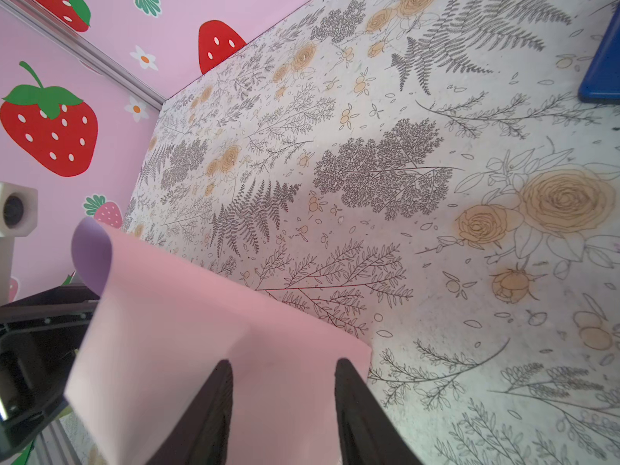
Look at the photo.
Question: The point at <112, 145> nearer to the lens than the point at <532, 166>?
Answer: No.

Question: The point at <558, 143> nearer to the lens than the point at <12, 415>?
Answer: No.

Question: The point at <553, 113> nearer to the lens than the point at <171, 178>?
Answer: Yes.

